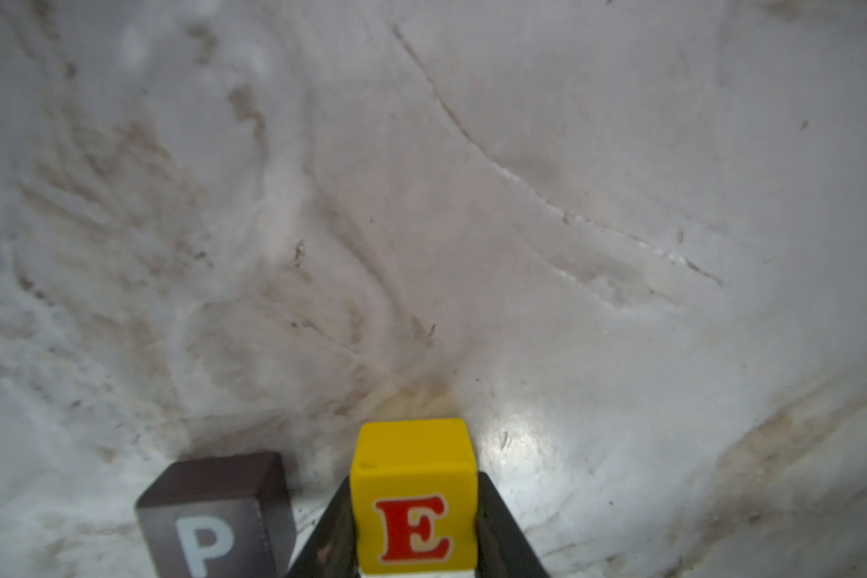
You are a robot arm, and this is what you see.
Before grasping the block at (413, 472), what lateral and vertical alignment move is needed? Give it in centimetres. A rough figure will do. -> left: 0 cm / up: 2 cm
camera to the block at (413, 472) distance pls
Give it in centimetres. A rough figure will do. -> 8 cm
